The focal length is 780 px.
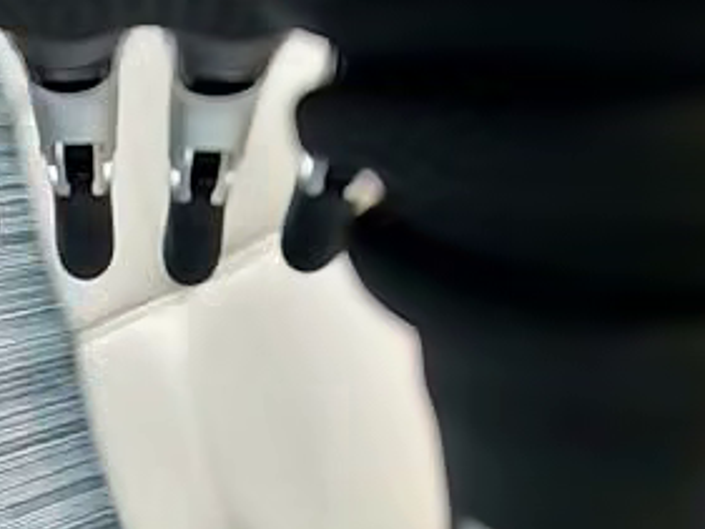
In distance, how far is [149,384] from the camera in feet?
1.941

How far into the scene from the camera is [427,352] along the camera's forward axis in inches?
2.77

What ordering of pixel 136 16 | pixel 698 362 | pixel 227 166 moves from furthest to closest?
pixel 227 166 → pixel 136 16 → pixel 698 362

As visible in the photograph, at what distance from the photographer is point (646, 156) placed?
0.058 m

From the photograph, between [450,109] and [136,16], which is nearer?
[450,109]

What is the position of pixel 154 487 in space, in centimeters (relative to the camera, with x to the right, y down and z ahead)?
(-16.1, 18.2, 61.1)

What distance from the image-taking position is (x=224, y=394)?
1.692 feet

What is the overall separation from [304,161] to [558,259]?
5.9cm

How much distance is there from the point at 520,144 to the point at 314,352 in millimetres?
400

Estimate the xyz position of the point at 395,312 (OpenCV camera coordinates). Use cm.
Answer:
(0.4, 0.4, 7.4)

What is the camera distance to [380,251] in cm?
7.3

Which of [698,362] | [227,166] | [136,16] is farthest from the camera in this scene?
[227,166]

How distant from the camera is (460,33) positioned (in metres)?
0.061

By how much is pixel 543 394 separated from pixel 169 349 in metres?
0.529

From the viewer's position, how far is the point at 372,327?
1.425 ft

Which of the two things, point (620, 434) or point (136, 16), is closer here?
point (620, 434)

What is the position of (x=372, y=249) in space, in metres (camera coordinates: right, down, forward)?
(0.002, -0.001, 0.074)

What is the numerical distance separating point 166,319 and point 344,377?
17.9cm

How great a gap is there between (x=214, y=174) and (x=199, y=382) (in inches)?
16.17

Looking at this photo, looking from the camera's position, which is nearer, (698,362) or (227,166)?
(698,362)

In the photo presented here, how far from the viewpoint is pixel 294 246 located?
143mm

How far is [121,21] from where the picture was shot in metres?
0.086
